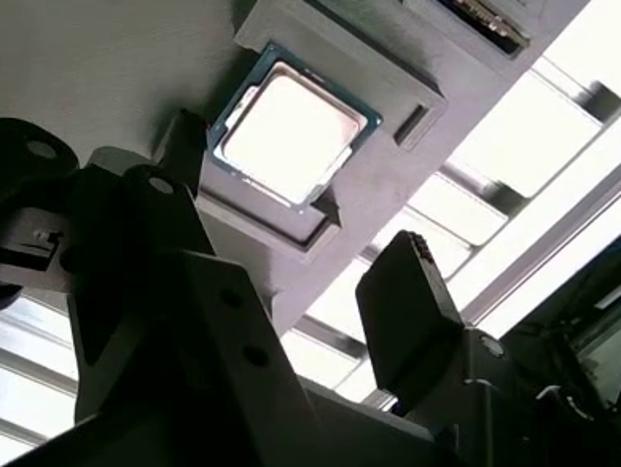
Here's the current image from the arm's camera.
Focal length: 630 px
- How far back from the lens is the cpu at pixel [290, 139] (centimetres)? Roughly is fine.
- around 17 centimetres
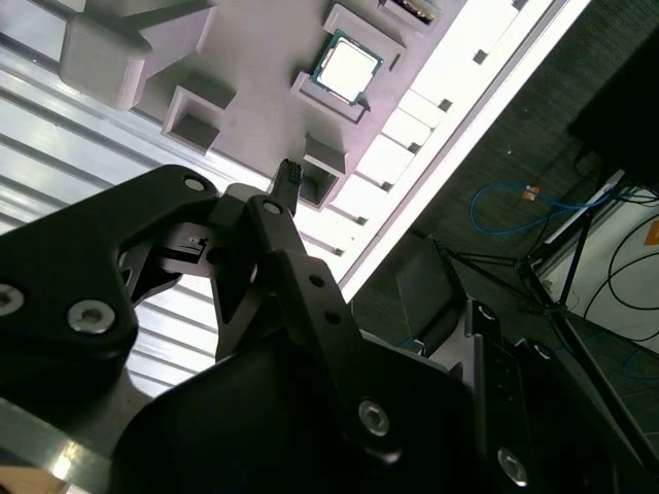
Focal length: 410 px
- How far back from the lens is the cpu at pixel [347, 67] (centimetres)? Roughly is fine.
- around 28 centimetres
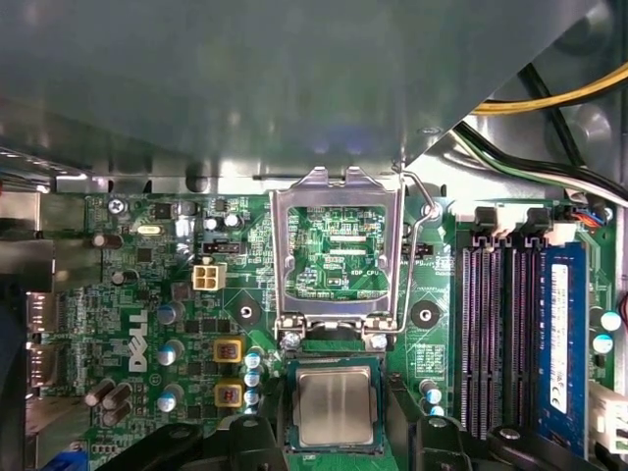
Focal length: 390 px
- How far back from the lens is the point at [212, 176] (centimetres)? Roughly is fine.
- around 17 centimetres
